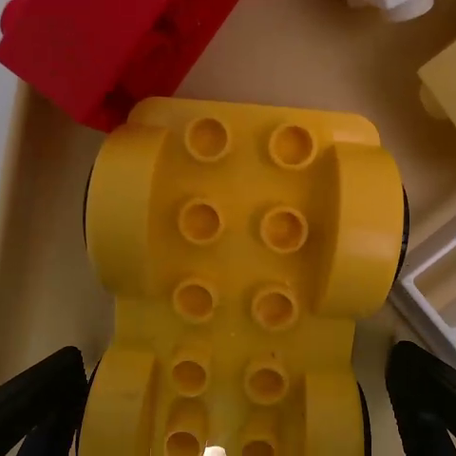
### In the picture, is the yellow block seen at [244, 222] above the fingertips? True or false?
true

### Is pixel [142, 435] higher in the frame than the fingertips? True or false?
false

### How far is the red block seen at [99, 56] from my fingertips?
0.076 meters

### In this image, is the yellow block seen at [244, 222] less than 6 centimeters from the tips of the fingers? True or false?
true

